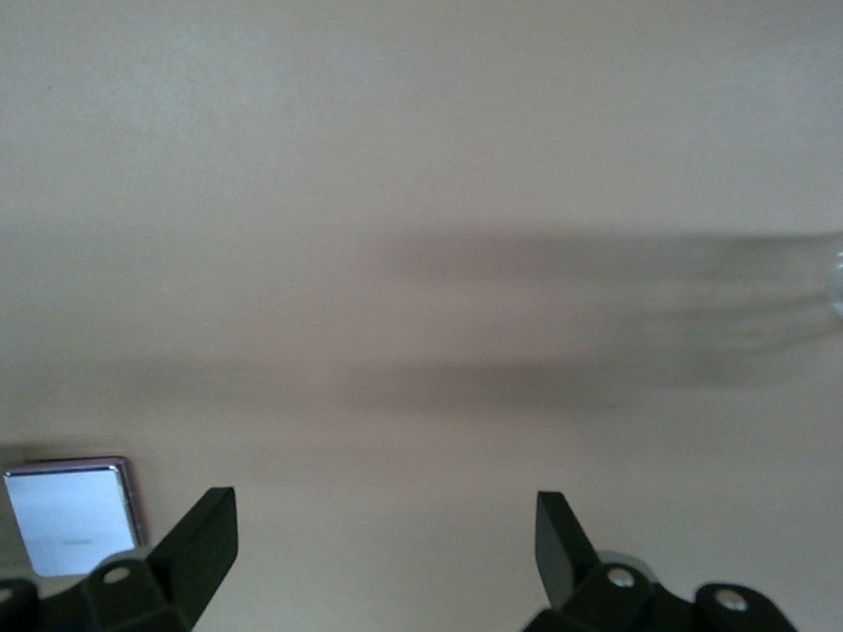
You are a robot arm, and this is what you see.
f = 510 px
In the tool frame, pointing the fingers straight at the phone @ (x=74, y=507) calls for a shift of 22.8cm left and 9.1cm down.
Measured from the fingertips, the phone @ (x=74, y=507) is 30.1cm away.
